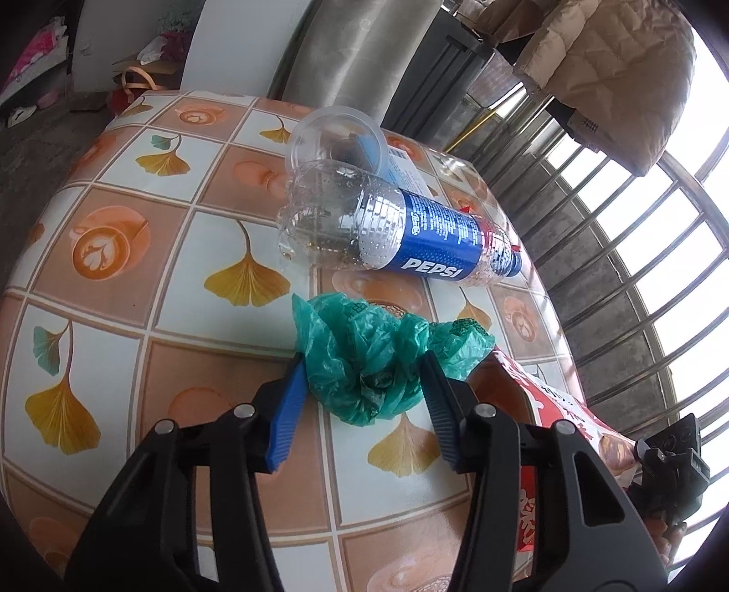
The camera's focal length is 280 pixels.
How far from the camera would you say the empty Pepsi bottle @ [401, 223] is in m? Answer in JSON.
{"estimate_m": 0.165}
In this picture, how far from the camera is the crumpled green plastic bag @ [360, 364] in m? Answer in JSON.
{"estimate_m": 0.114}
The spot at pixel [347, 400]: less than 0.15 m from camera? Answer in JSON.
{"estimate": true}
Give the 3D distance separating the empty Pepsi bottle @ [401, 223] and the spot at pixel [347, 400]. [m] Answer in JSON.
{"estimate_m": 0.105}
Find how much deeper the spot at pixel [495, 79] is than the spot at pixel [190, 294] in this image. [m] Answer in JSON.
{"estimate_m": 0.743}
